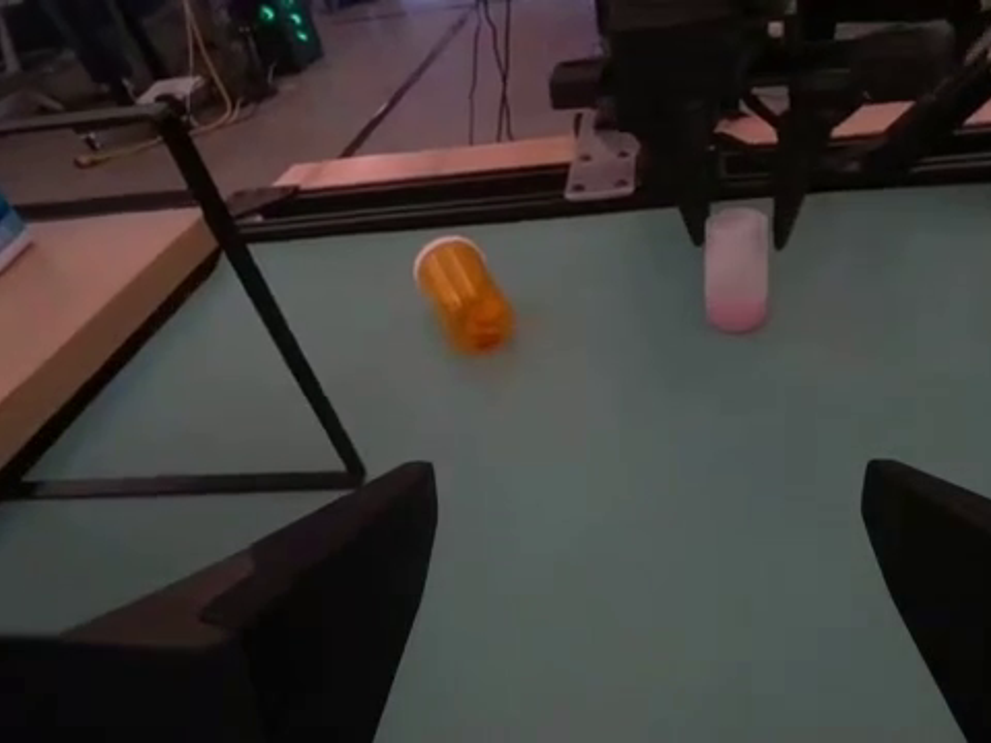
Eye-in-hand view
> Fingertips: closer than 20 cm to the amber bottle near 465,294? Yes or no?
no
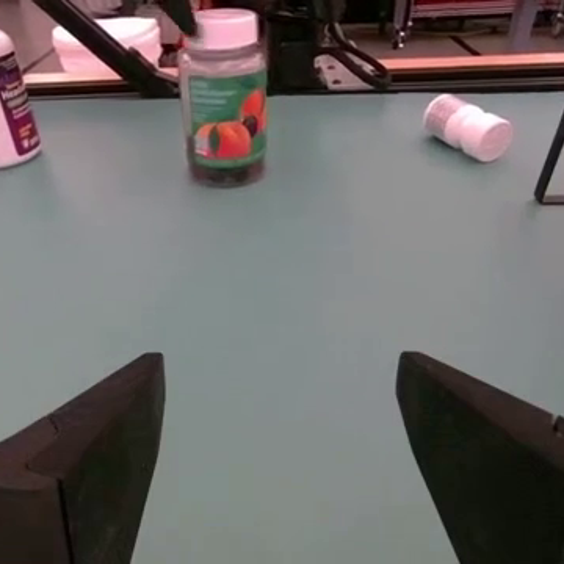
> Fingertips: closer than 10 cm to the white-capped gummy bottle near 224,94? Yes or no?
no
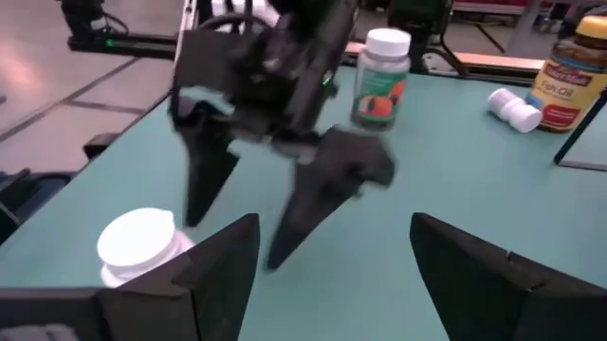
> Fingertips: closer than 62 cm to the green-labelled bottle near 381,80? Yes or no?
yes
